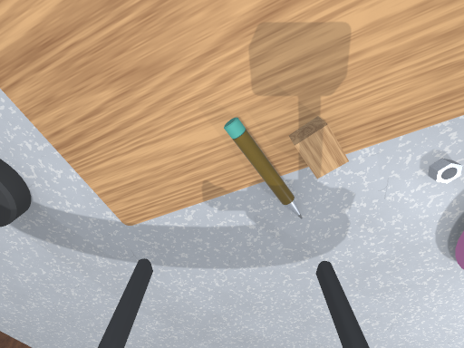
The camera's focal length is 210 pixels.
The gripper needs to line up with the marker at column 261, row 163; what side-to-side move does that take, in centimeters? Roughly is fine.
Should be 2 cm right.
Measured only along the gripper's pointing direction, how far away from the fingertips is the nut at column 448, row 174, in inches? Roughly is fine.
Close to 4 in.
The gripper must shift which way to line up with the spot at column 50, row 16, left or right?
Left, as far as I can tell.
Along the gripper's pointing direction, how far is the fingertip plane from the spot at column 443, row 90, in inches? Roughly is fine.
Estimated 4 in.
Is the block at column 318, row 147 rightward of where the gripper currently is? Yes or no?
Yes.
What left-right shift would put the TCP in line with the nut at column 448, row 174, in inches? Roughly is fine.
8 in right, roughly.
